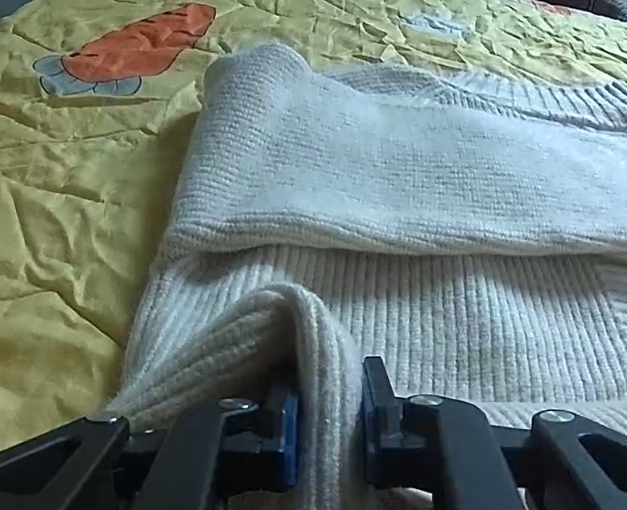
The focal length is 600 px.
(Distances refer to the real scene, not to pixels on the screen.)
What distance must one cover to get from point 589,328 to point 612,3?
1002 mm

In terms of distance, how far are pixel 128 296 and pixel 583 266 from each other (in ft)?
0.734

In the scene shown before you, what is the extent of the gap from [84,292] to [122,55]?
0.260 m

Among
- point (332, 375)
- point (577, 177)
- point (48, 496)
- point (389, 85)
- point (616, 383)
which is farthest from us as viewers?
point (389, 85)

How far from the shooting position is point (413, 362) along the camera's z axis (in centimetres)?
23.5

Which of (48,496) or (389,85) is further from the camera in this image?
(389,85)

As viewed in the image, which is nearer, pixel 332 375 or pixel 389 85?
pixel 332 375

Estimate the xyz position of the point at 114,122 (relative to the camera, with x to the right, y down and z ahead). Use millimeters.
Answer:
(-131, -86, 375)

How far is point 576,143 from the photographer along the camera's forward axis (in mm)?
354

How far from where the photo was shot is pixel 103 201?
12.13 inches

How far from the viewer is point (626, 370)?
232 millimetres

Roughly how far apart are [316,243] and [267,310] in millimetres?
122

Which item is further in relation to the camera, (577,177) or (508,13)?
(508,13)

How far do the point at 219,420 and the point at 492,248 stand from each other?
202 millimetres

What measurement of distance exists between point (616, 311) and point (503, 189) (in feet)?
0.285

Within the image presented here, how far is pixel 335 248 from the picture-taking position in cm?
26.4

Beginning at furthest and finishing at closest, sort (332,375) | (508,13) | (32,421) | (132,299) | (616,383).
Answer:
(508,13)
(132,299)
(616,383)
(32,421)
(332,375)

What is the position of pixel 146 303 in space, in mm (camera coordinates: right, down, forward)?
(-68, 20, 238)

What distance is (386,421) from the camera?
10.9cm

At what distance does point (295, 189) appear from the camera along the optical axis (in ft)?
0.932

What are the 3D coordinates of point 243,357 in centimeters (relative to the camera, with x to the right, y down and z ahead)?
(-1.7, 2.5, 14.4)

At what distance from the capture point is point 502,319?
0.803 feet

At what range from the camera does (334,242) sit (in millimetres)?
262
